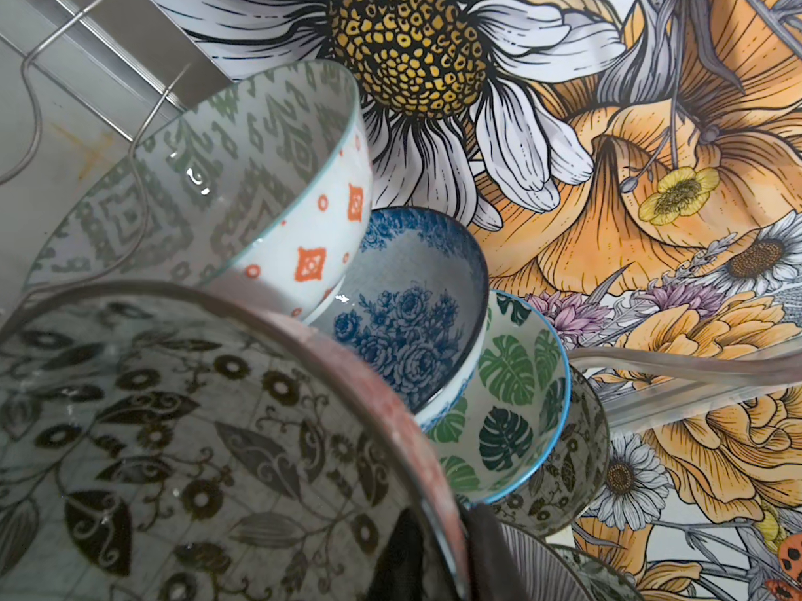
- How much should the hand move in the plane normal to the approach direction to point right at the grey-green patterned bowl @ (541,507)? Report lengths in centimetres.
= 6.2 right / 15.1 down
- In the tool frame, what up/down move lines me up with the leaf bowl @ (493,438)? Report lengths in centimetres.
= 11.1 down
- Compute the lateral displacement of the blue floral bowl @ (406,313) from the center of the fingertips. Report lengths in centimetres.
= 1.8 left
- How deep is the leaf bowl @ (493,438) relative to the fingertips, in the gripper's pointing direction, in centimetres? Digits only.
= 13.0
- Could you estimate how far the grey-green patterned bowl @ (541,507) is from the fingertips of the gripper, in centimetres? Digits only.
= 20.1
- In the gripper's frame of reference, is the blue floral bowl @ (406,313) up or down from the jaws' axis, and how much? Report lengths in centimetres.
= 3.6 down
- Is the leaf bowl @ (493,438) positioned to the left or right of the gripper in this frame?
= right
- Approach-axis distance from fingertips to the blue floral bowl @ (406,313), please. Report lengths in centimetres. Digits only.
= 14.1
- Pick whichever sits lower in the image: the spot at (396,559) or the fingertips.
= the spot at (396,559)
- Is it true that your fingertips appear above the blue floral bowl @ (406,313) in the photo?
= no
